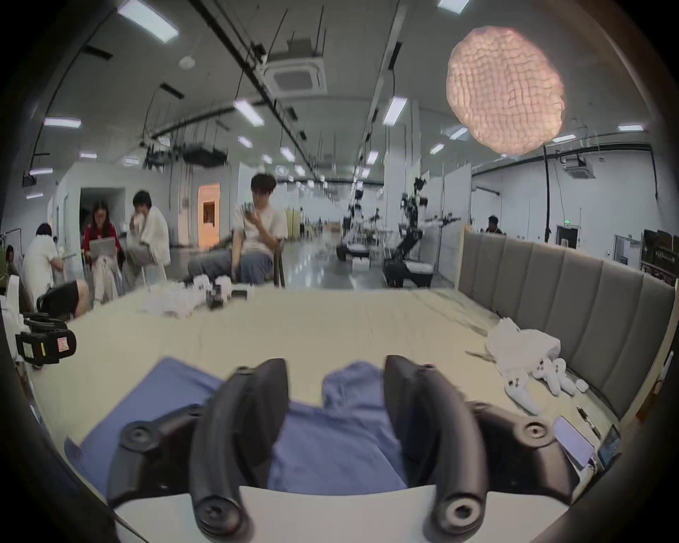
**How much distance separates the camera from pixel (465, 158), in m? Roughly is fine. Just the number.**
6.28

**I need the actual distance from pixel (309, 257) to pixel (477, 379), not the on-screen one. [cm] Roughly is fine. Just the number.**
456

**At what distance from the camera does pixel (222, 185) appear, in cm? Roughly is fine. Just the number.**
621

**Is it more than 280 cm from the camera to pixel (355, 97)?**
yes

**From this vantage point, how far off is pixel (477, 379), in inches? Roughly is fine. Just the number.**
15

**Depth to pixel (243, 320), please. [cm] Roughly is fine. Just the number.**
68

